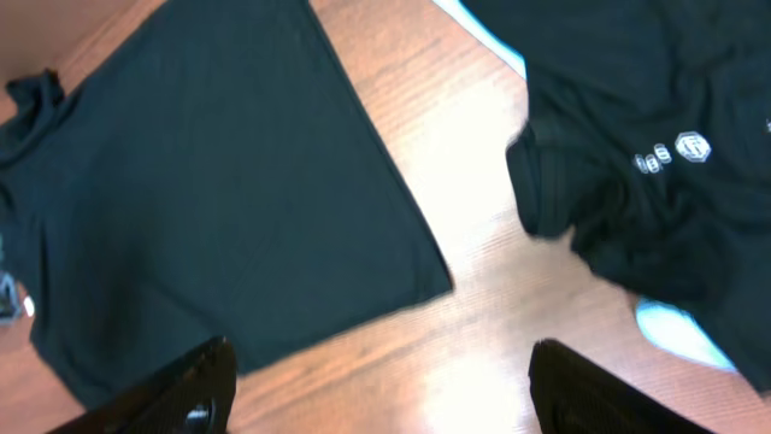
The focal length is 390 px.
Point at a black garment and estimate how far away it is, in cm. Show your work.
Position in the image: (212, 217)
Opposite edges: (130, 38), (264, 366)
Apparent size = √((264 - 130)² + (366 - 38)²) = 354 px
Physical size ≈ 47.0 cm
Distance = focal length × physical size / apparent size = 390 × 47.0 / 354 = 51.8 cm
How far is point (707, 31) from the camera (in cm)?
31.9
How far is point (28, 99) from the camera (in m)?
0.582
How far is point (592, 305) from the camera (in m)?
0.371
